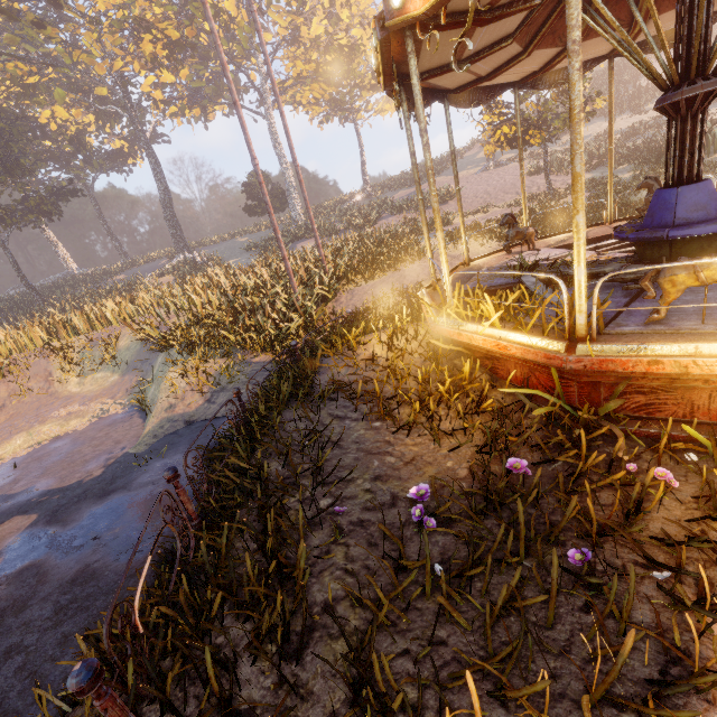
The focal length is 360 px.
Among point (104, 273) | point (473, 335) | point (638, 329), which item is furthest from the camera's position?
point (104, 273)

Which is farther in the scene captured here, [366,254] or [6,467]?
[366,254]

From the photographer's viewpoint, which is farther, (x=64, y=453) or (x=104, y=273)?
(x=104, y=273)

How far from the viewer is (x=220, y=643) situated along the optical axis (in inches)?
106

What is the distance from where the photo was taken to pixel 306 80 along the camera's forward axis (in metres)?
35.5

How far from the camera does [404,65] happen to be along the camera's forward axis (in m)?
5.24

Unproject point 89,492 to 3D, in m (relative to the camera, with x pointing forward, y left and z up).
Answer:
(6.73, 5.06, -2.51)

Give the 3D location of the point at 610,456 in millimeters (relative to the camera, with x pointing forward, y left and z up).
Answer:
(3521, -2471, -963)

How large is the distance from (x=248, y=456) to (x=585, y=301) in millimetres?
4615

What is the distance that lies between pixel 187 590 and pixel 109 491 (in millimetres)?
4854

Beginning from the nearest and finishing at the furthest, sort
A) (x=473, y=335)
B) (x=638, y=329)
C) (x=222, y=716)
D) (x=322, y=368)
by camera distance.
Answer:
(x=222, y=716)
(x=638, y=329)
(x=473, y=335)
(x=322, y=368)

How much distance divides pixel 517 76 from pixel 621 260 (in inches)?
169

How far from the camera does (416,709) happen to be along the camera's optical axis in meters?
1.93

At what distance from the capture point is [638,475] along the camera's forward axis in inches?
127

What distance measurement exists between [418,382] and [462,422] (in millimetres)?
758

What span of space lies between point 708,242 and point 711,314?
230 cm

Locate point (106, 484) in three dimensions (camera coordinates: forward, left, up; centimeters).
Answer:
(684, 480, -240)

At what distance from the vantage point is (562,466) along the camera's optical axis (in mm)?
3525

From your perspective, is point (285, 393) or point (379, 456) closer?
point (379, 456)

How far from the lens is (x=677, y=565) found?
2221mm

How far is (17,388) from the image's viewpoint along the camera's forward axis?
12766mm

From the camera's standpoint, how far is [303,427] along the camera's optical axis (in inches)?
198

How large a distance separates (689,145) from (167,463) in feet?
32.4
